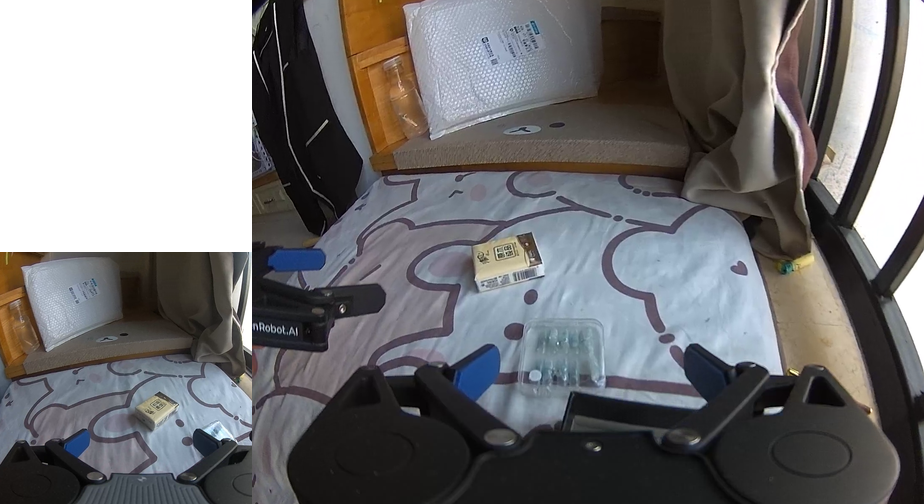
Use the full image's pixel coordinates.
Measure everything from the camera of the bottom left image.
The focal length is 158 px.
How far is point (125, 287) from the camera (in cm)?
73.8
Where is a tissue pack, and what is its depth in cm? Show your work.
Pixel: (156, 410)
Edges: (147, 399), (165, 420)
Size in the image = √((165 − 147)² + (420 − 399)²) = 28 px
Real size ≈ 5.5 cm
Distance from the camera = focal length × real size ÷ size in the image = 158 × 5.5 ÷ 28 = 31.0 cm
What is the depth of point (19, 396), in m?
0.350
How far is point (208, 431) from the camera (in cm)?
28.4
